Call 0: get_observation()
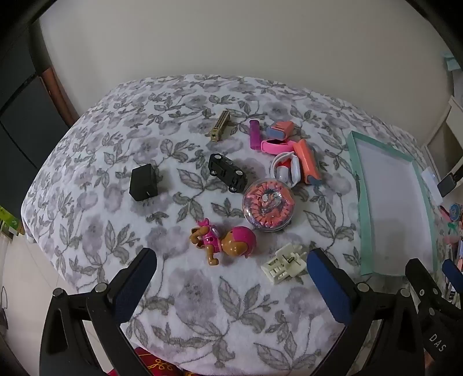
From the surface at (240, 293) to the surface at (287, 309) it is 6.2 cm.
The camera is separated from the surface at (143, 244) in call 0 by 22.8 cm.
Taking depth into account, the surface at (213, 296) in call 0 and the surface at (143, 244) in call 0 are 12.2 cm apart.
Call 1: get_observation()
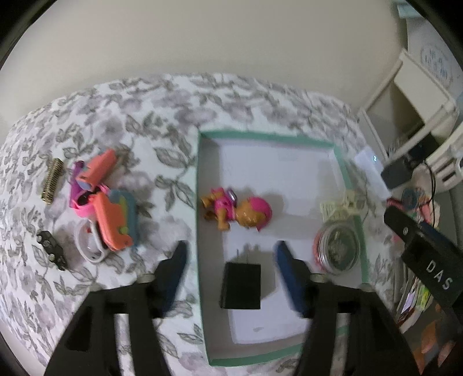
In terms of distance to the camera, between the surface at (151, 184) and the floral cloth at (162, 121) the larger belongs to the floral cloth at (162, 121).
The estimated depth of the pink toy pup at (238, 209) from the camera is 19.2 cm.
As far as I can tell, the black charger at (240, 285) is 16.2 cm from the camera.
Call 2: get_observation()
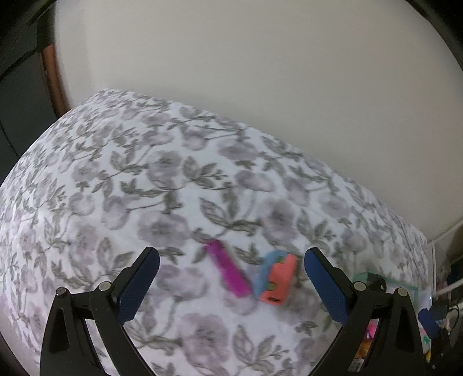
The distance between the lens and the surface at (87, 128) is 31.3 cm.
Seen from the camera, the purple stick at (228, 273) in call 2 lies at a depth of 19.9 cm.
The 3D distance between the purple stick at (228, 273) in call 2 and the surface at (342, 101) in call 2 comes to 35.9 cm.
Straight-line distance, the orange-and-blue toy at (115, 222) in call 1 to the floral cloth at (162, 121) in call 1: 17.9 cm.
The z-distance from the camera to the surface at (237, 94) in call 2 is 34.5 cm.
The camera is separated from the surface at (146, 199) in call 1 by 21.2 cm.
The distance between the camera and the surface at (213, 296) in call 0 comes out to 19.4 cm.
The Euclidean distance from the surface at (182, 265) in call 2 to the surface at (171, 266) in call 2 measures 1.4 cm.
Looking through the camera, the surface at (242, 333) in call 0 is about 16.9 cm away.
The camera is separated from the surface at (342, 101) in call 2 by 25.5 cm.
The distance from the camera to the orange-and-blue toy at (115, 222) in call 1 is 16.7 cm.
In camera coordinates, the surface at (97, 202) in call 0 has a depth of 26.3 cm.
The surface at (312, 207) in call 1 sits 23.5 cm from the camera.
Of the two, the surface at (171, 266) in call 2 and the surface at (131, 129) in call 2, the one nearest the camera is the surface at (171, 266) in call 2.
